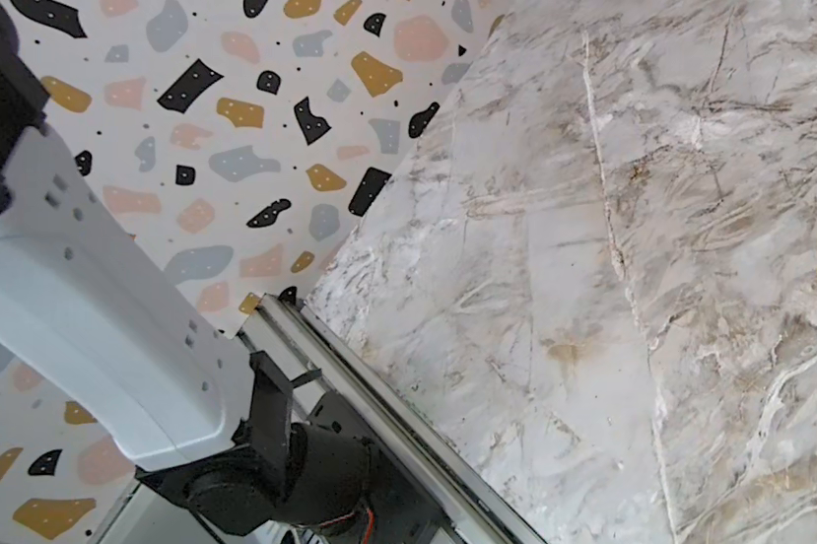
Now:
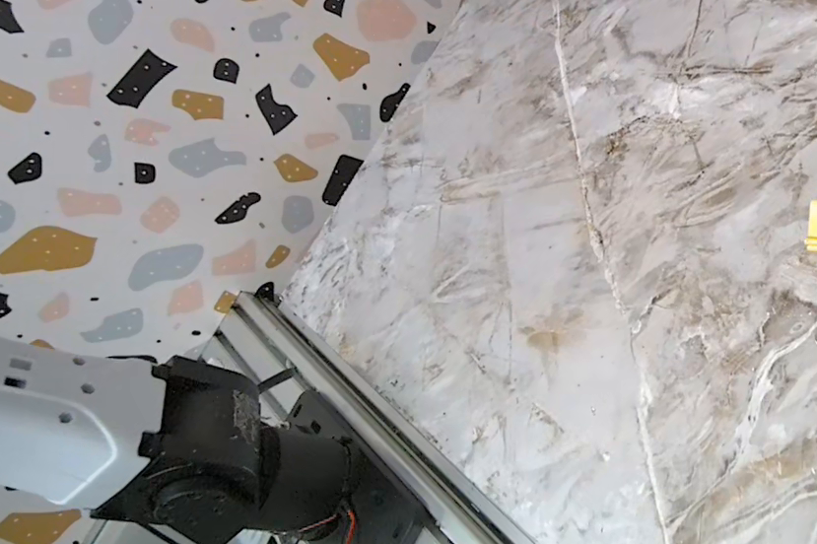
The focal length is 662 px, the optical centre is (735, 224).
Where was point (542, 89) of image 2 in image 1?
[569, 114]
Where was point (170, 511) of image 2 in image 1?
[203, 500]
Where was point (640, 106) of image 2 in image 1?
[663, 136]
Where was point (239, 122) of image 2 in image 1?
[277, 132]
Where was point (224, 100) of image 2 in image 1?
[264, 109]
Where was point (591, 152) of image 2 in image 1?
[615, 176]
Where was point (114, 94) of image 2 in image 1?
[164, 99]
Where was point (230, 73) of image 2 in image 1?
[272, 84]
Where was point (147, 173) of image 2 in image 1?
[187, 176]
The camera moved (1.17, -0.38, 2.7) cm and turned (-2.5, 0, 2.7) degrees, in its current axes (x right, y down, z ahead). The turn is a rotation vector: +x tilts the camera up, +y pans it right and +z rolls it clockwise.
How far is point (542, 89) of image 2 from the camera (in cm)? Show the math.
In image 1: (569, 114)
Lens distortion: small, but non-square pixels can throw off triangulation
Depth ≈ 59.7 cm
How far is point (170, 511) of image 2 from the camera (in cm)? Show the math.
In image 1: (203, 500)
Lens distortion: small, but non-square pixels can throw off triangulation
Depth ≈ 39.0 cm
